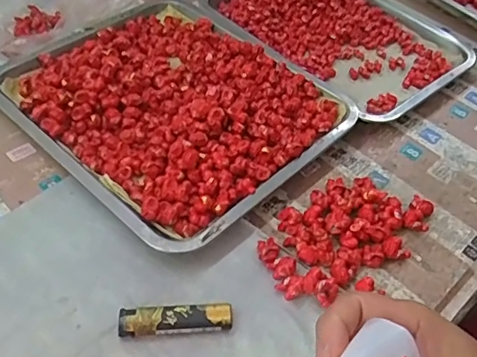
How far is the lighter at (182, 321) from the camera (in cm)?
37.0
